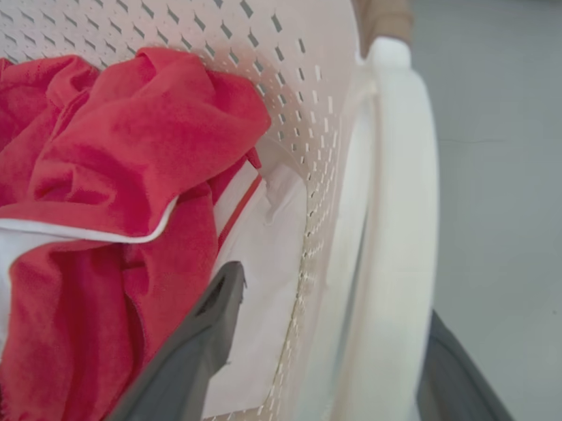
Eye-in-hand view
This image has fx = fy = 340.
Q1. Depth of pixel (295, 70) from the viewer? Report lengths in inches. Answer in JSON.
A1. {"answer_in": 5.4}

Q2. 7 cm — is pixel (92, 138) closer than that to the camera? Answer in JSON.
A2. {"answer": false}

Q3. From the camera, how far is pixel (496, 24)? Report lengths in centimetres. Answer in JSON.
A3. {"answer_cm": 20.5}

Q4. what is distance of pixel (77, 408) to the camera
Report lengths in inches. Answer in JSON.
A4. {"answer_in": 5.3}

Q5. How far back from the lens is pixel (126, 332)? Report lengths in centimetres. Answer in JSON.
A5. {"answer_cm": 14.4}

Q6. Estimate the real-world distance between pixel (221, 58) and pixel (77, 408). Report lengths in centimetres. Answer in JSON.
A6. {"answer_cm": 16.2}

